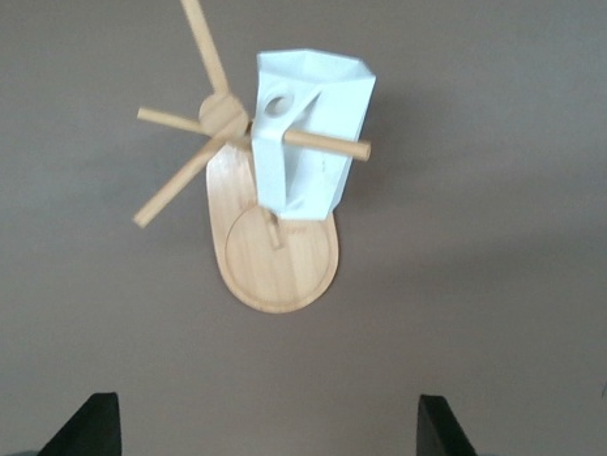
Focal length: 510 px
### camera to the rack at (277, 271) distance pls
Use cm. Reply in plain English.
57.1 cm or so.

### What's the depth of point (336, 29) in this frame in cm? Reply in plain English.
Close to 55.6 cm.

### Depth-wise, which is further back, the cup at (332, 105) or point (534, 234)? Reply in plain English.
I'd go with point (534, 234).

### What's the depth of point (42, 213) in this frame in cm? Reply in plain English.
Close to 57.2 cm.

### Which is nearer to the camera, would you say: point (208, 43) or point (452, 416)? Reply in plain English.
Pretty sure it's point (452, 416).

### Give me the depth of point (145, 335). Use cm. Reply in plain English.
That's 58.7 cm.

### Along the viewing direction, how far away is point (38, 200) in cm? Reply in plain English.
Around 57.0 cm.

